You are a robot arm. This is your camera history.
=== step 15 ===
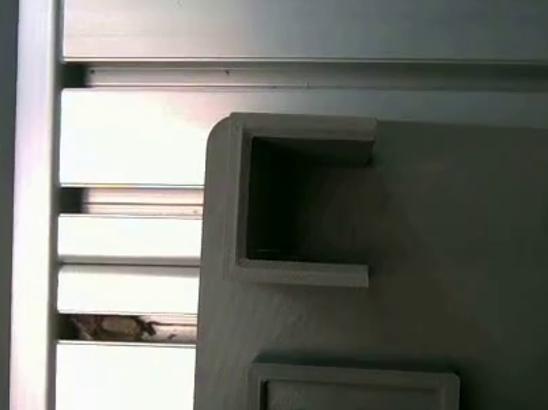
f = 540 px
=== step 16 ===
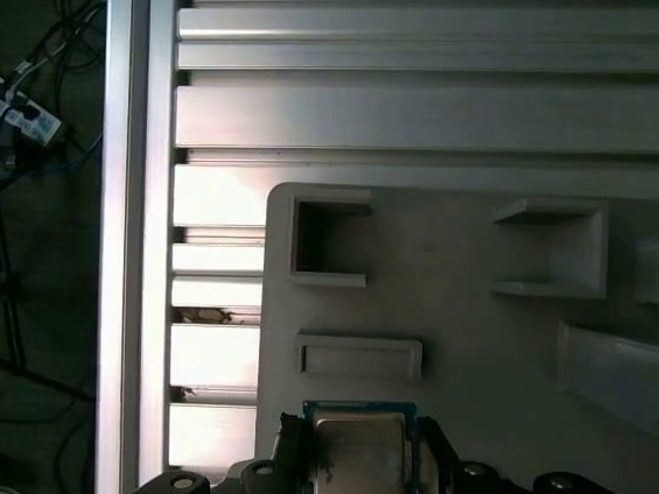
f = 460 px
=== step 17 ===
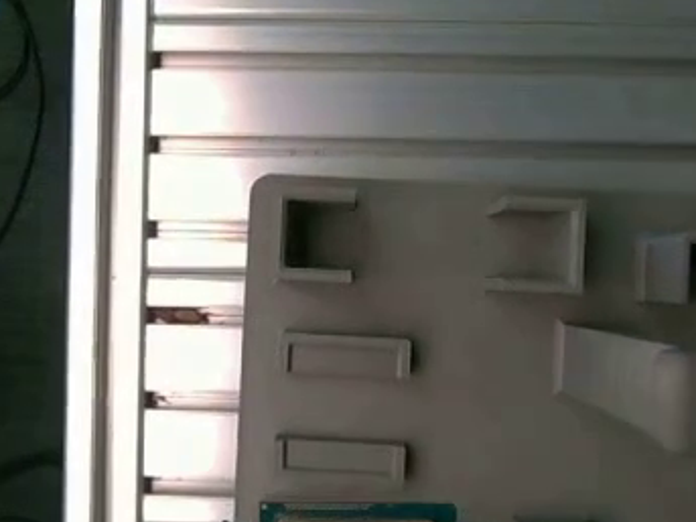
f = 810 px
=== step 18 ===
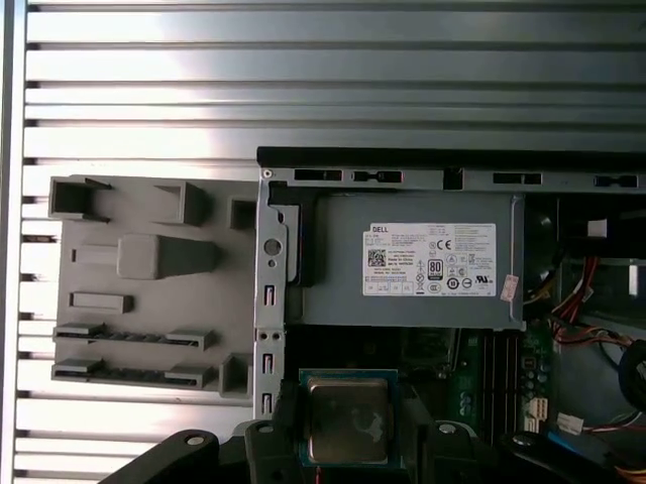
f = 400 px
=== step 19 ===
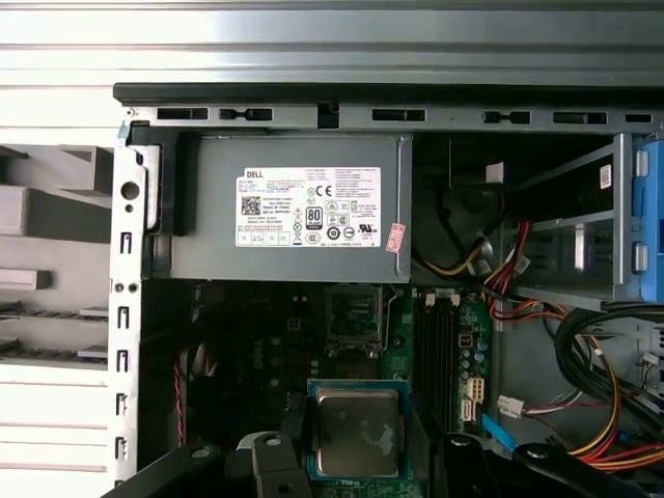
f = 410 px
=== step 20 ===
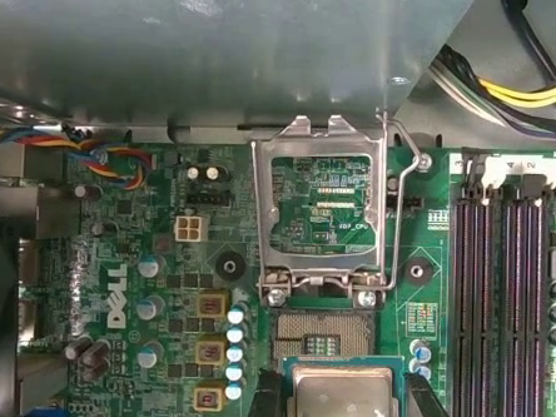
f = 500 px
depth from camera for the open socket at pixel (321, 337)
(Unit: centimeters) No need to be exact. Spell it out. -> Twenty centimetres
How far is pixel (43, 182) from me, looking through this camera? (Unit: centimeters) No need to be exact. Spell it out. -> Nineteen centimetres
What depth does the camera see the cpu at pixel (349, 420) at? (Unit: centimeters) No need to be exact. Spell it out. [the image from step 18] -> Fifteen centimetres
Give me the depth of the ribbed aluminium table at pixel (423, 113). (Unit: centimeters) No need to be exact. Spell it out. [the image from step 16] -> Twenty-three centimetres
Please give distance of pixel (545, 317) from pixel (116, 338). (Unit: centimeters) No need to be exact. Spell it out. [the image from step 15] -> Thirteen centimetres
